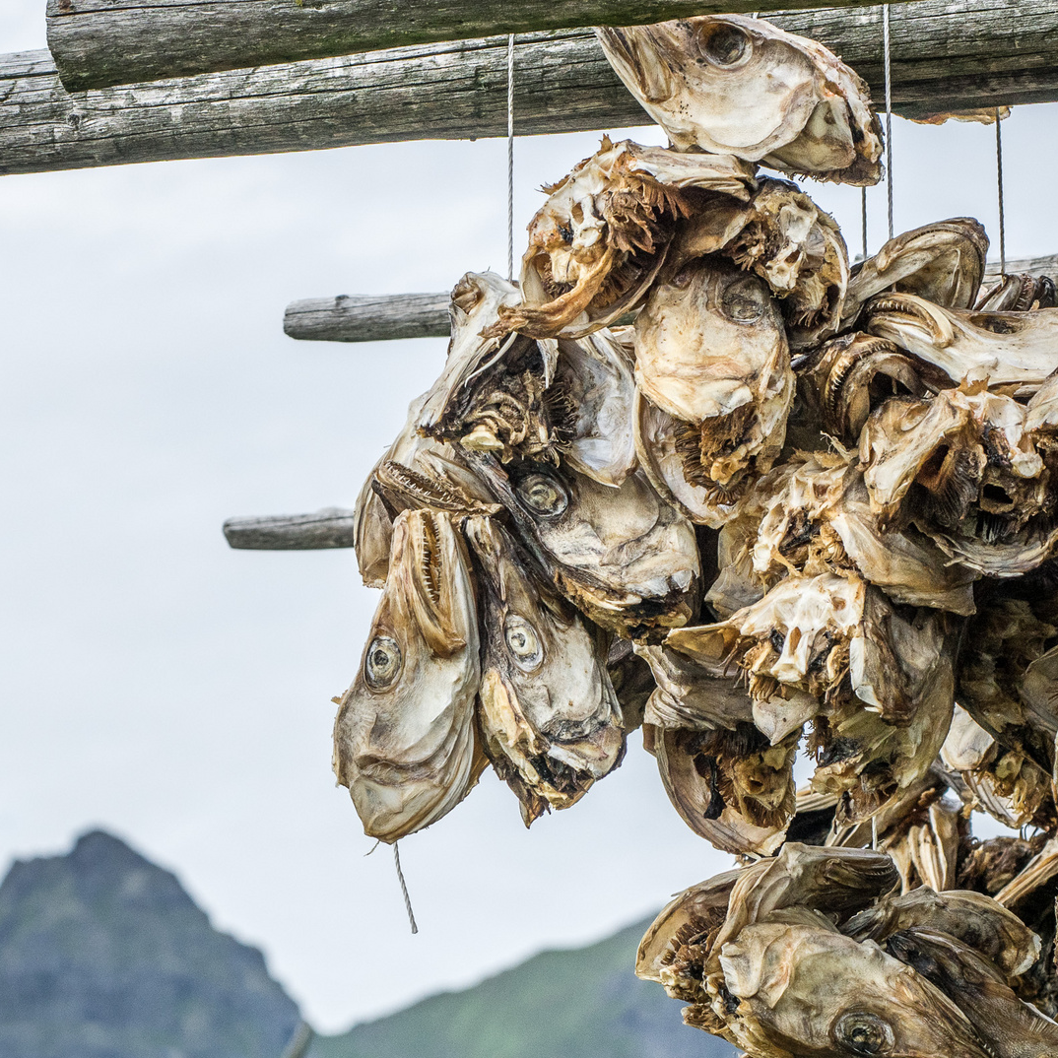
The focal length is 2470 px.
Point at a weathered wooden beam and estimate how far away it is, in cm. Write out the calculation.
Position in the image: (370, 317)
Endpoints: (284, 320), (450, 314)
Size in pixels = sqrt((450 - 284)**2 + (320 - 314)**2) = 166 px
Real size ~ 20.0 cm
Distance from the camera = focal length * real size / size in pixels = 2470 * 20.0 / 166 = 297.6 cm
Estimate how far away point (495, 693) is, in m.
1.831
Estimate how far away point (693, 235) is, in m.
1.752
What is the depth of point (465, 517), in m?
1.851
